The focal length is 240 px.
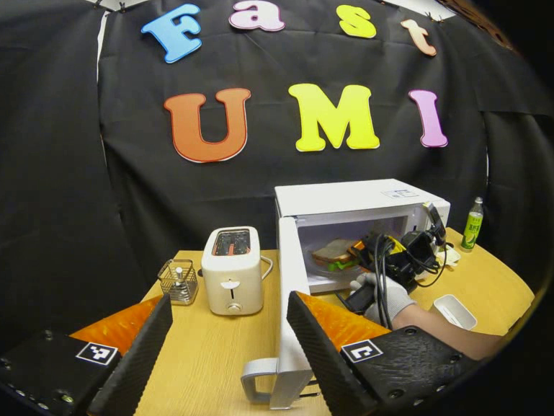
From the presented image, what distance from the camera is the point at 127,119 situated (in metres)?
0.605

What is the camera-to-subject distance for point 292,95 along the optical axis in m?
0.747

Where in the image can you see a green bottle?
[471,223]

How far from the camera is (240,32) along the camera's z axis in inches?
24.79

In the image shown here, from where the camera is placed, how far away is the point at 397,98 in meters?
0.767

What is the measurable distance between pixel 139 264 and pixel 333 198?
753mm

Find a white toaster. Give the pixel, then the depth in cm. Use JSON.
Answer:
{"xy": [232, 272], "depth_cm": 40.2}

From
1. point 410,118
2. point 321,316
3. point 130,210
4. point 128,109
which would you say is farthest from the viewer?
point 410,118

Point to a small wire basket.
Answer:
(177, 280)

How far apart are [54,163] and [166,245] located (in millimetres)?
528

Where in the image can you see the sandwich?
(333, 251)

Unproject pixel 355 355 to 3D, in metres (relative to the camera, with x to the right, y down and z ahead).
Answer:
(0.036, 0.067, 0.072)

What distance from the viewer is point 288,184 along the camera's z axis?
82.4 cm

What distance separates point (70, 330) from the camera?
17.03 inches

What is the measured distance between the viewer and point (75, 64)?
38.9 centimetres

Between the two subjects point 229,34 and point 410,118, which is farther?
point 410,118

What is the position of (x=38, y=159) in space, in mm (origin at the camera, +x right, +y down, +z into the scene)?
(-656, -152, 366)

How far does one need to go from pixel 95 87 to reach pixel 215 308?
2.846 feet

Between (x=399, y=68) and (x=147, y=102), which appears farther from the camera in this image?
(x=399, y=68)

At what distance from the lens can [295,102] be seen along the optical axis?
2.485 feet

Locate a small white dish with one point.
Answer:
(454, 311)

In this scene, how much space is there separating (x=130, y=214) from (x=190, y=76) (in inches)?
24.27

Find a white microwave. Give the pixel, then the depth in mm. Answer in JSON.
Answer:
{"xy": [357, 199], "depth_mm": 505}
